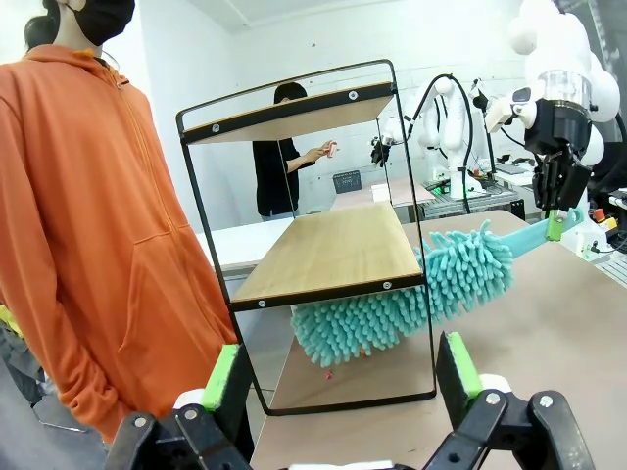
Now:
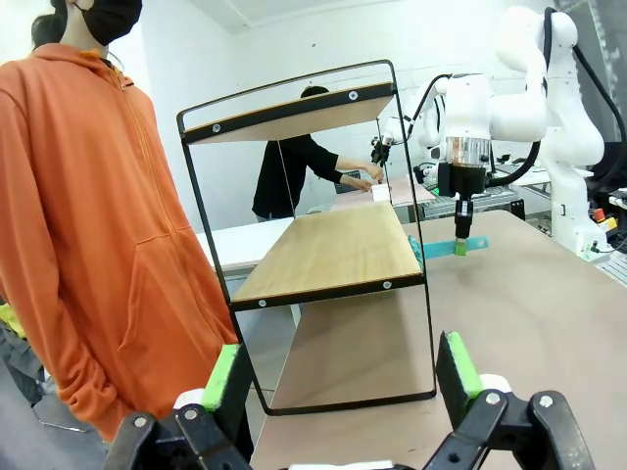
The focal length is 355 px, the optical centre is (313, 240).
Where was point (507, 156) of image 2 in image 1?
[507, 156]
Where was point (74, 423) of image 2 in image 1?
[74, 423]
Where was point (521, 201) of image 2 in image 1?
[521, 201]
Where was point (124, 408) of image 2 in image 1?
[125, 410]
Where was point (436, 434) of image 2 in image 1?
[436, 434]
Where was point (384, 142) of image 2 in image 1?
[384, 142]
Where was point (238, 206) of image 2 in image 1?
[238, 206]
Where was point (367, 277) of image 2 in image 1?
[368, 277]
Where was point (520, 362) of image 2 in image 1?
[521, 362]
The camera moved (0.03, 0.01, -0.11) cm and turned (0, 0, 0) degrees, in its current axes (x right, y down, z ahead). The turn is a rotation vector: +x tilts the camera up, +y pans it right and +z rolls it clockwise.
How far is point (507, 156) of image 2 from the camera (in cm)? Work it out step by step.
In image 1: (507, 156)
Lens distortion: too large to triangulate
Estimated depth: about 244.9 cm
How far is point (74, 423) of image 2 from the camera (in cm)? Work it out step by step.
In image 1: (74, 423)
Lens distortion: too large to triangulate
Estimated depth: about 142.9 cm
